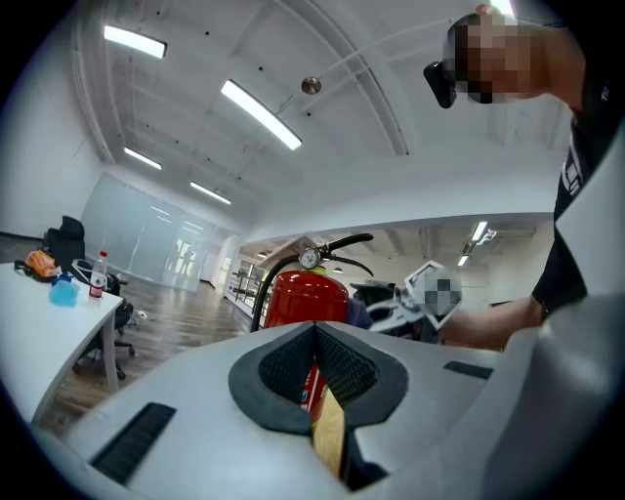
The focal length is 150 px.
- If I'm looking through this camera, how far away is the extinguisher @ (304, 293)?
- 0.2 m
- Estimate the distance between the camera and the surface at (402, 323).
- 0.2 m
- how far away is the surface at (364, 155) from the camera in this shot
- 2.4 m
